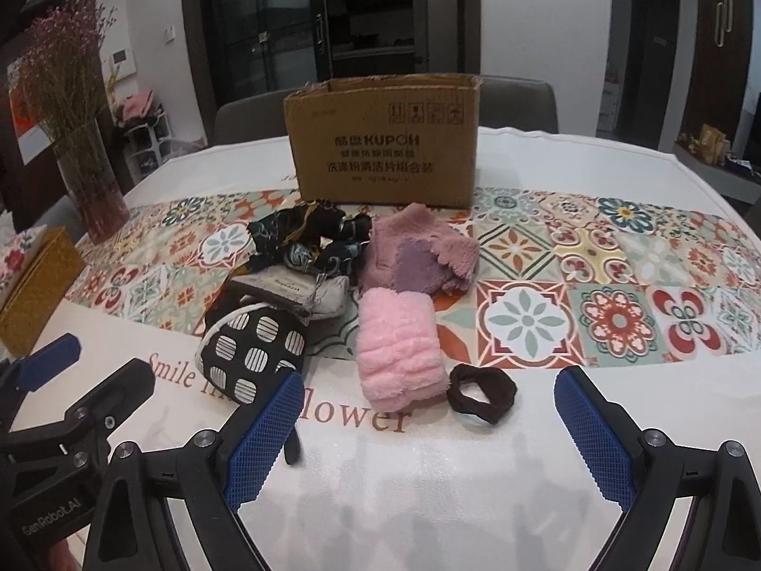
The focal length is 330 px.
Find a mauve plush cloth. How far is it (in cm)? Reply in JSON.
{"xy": [396, 247], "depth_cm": 33.3}
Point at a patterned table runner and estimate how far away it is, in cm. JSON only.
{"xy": [604, 281], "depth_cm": 30.4}
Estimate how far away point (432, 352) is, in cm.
19.4
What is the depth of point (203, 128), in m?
1.449
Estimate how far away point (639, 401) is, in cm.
20.5
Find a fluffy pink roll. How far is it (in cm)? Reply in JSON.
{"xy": [398, 352], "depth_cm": 19.7}
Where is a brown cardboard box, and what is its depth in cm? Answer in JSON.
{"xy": [369, 140], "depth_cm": 35.2}
